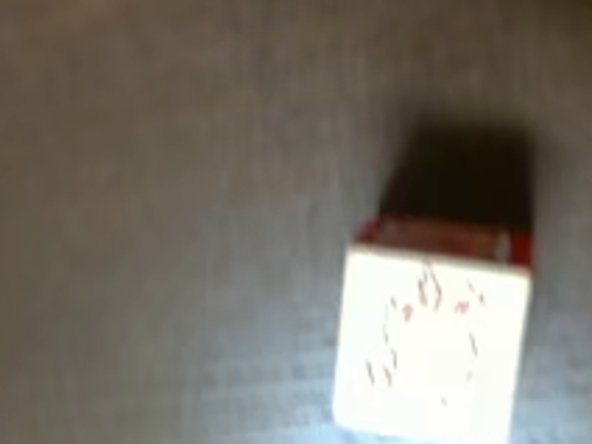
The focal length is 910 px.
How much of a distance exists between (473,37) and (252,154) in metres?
0.047

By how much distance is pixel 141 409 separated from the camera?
0.634ft

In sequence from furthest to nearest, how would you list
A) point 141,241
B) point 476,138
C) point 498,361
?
point 141,241 → point 476,138 → point 498,361

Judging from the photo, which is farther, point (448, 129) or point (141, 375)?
point (141, 375)

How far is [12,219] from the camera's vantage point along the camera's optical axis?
0.193 m

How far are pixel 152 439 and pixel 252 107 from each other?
74 millimetres

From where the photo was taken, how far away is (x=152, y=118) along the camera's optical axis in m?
0.181

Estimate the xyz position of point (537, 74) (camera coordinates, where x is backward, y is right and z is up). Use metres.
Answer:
(-0.160, 0.043, 0.026)

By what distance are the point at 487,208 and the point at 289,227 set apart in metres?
0.038

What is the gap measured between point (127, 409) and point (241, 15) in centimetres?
8.5

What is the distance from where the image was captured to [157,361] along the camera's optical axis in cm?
19.0

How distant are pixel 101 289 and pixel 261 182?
0.137 ft

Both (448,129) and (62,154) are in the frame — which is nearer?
(448,129)

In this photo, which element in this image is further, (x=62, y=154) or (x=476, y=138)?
(x=62, y=154)

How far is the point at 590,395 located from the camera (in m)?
0.168

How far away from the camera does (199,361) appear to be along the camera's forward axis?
188 mm

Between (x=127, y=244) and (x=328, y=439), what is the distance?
0.057 meters

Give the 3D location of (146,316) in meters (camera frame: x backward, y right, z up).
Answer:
(-0.189, -0.030, -0.020)

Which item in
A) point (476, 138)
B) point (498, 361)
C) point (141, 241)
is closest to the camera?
point (498, 361)

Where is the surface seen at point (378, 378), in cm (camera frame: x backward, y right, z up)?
(-14.8, 1.4, -2.6)

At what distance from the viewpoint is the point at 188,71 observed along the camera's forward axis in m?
0.177

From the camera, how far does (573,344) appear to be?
0.548 feet

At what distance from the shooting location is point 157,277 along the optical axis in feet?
0.612
